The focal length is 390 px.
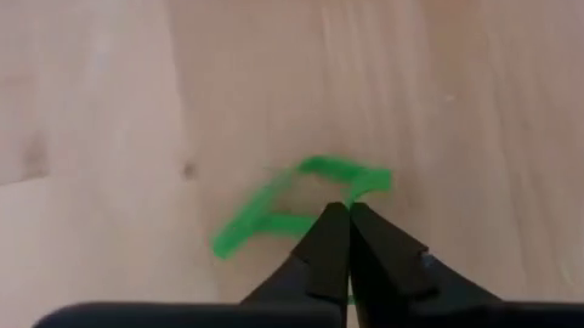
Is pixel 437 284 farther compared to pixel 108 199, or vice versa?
pixel 108 199

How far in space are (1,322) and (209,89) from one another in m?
0.100

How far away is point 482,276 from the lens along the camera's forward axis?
0.371 ft

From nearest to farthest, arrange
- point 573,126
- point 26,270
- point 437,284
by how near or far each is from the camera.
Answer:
point 437,284 < point 573,126 < point 26,270

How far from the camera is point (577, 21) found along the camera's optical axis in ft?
0.355

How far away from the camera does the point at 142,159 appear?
12.4 centimetres

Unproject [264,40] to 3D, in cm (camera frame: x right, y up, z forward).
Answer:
(-0.8, 3.7, 11.9)

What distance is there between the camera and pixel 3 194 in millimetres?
130

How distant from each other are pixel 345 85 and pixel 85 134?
82 millimetres

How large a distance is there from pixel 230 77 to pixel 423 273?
0.269 feet

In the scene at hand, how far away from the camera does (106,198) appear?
0.126 meters

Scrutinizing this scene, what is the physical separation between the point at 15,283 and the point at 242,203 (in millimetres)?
78

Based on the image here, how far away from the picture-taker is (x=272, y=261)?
0.394ft

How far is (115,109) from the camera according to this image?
0.125 metres

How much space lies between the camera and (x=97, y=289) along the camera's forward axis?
5.00 inches

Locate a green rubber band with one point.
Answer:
(285, 198)

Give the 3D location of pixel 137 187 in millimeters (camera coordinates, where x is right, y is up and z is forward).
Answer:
(-48, -7, 125)
